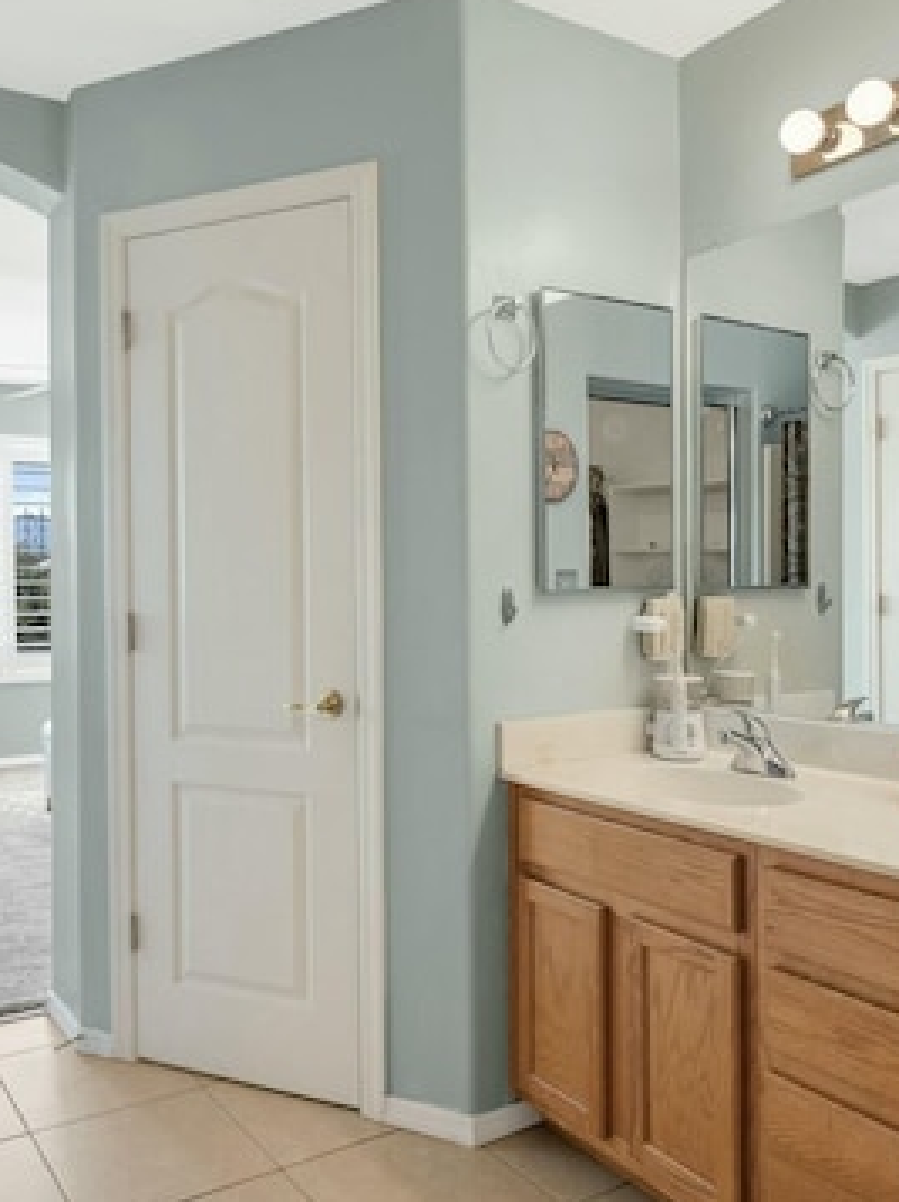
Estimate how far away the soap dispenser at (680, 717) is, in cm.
243.0
